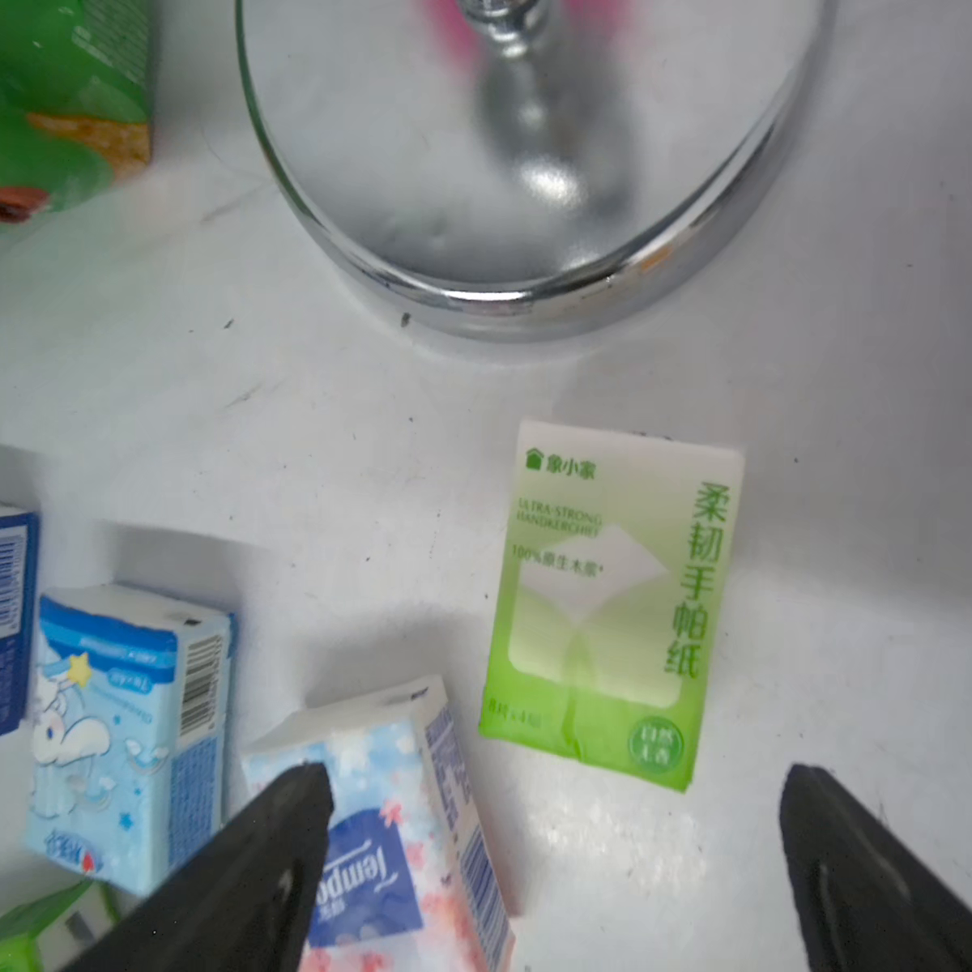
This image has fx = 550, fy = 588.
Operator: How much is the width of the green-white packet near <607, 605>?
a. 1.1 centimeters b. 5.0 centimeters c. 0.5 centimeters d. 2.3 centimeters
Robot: b.
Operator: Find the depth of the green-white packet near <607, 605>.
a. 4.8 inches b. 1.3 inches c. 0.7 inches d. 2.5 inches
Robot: a.
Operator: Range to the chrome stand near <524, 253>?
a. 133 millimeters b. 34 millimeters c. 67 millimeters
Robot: a.
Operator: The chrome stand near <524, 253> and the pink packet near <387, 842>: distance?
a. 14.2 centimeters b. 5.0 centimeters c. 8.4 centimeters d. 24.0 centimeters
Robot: a.
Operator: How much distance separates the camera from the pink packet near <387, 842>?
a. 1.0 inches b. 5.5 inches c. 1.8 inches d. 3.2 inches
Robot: b.
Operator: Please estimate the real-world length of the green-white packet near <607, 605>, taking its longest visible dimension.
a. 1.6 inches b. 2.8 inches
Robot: b.
